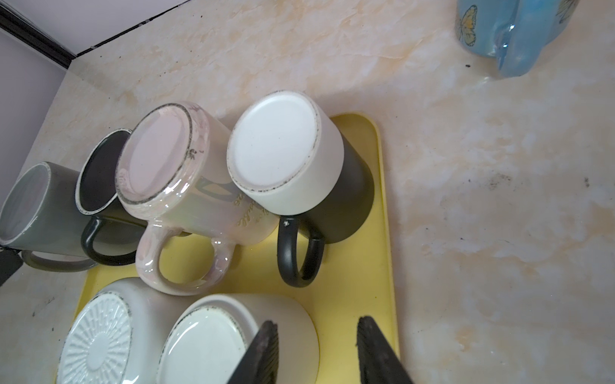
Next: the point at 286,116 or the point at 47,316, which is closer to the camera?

point at 286,116

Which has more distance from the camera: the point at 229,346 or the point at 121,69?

point at 121,69

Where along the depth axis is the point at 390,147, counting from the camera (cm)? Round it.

23

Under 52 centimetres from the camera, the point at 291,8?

Yes

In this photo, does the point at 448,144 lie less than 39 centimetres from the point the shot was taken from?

Yes

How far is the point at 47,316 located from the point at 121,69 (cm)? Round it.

43

